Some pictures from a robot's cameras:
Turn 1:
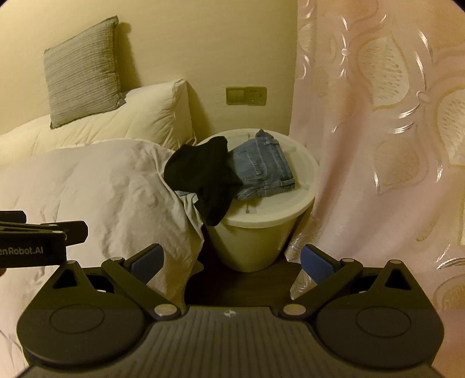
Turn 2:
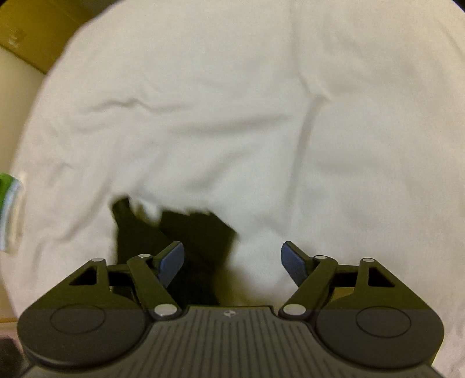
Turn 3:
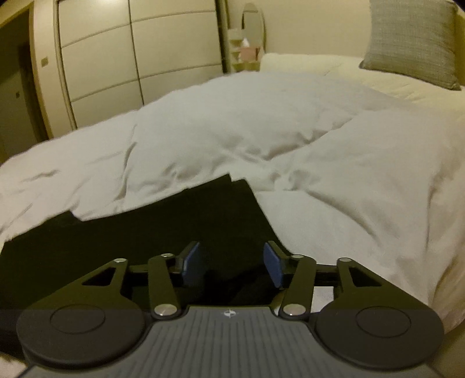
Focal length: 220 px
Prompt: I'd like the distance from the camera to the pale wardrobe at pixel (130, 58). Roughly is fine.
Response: 155 cm

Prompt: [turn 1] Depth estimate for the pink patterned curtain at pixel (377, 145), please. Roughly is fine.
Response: 31 cm

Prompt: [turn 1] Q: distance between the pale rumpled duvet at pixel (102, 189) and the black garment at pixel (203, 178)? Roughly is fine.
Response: 31 cm

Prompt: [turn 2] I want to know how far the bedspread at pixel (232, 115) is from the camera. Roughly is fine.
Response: 23 cm

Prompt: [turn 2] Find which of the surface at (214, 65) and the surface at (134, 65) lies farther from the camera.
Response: The surface at (134, 65)

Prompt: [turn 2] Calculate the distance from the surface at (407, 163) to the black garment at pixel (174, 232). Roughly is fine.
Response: 24 cm

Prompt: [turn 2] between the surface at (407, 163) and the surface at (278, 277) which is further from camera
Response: The surface at (278, 277)

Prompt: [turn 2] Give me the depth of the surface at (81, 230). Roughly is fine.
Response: 30 cm

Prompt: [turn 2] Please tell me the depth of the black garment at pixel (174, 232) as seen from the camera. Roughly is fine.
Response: 24 cm

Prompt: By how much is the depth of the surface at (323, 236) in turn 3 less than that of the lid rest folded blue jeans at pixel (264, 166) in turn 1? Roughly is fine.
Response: 41 cm

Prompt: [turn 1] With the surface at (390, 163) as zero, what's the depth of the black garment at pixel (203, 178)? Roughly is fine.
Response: 26 cm

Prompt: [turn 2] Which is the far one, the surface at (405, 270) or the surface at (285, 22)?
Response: The surface at (285, 22)

